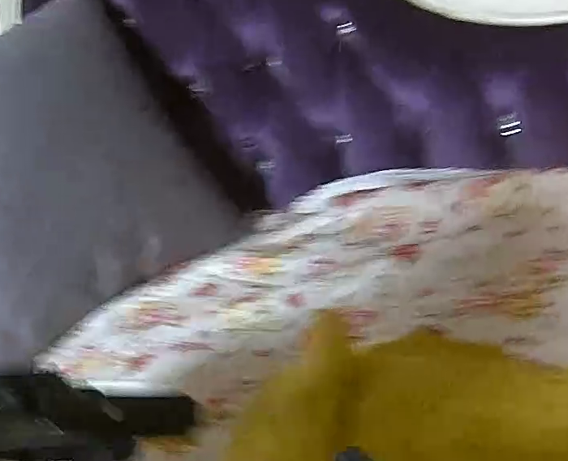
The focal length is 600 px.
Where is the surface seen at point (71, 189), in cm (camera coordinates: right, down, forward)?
(-19.5, -4.1, 53.8)

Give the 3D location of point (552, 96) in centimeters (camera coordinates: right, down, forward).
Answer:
(22.0, -11.5, 45.4)

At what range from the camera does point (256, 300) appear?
45.4cm

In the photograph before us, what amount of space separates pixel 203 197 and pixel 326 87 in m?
0.168

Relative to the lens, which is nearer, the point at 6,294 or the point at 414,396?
the point at 414,396

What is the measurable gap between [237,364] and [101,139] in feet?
0.927

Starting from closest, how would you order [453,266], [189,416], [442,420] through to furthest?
1. [189,416]
2. [442,420]
3. [453,266]

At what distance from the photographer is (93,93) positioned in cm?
56.9

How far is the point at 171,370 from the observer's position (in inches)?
16.43

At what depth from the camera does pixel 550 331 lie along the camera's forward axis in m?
0.297

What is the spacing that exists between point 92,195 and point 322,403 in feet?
1.128

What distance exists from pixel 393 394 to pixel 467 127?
1.029 ft

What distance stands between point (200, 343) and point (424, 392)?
19.9 centimetres

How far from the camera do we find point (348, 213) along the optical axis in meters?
0.534

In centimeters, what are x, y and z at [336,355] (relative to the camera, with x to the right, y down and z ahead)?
(2.9, 6.7, 32.0)

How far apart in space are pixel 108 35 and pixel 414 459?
528 mm

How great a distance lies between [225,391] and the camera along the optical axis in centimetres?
37.0

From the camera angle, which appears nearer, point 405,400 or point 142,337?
point 405,400

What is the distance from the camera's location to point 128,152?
0.565 m

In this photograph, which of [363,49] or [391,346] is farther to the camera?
[363,49]

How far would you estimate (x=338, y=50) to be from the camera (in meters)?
0.582

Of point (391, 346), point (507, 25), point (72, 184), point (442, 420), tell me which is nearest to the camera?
point (442, 420)

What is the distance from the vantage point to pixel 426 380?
0.291m
